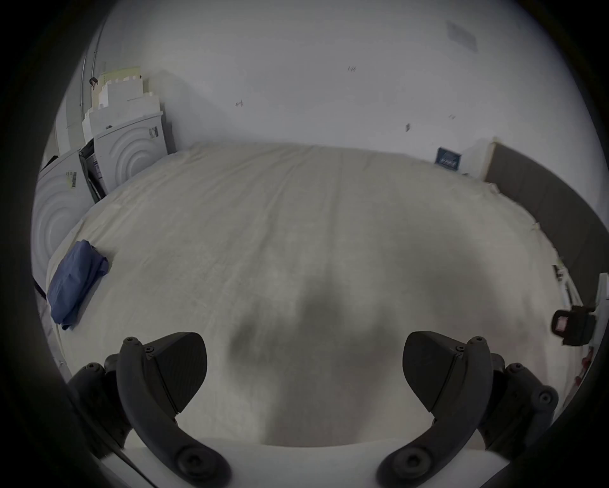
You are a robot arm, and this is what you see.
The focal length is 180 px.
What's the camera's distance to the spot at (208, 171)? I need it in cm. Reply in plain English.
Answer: About 48.9 cm from the camera.
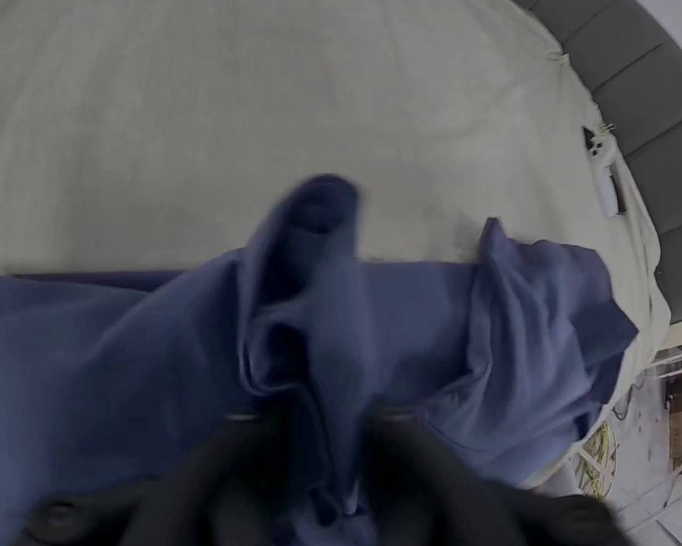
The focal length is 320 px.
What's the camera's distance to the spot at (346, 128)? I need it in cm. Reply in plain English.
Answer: About 18.9 cm from the camera.
